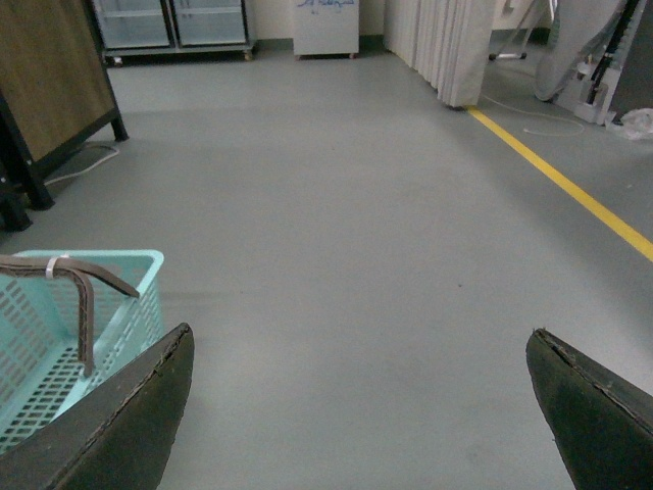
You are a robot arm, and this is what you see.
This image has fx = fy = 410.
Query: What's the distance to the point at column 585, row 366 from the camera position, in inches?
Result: Close to 3 in.
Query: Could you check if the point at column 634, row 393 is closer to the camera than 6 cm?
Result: no
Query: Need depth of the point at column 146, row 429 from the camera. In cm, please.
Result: Depth: 8 cm.
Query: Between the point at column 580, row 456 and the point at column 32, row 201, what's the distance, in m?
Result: Around 1.64 m.
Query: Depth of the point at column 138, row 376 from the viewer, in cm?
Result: Estimated at 8 cm.
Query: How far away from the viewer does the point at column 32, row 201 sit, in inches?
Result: Around 53 in.
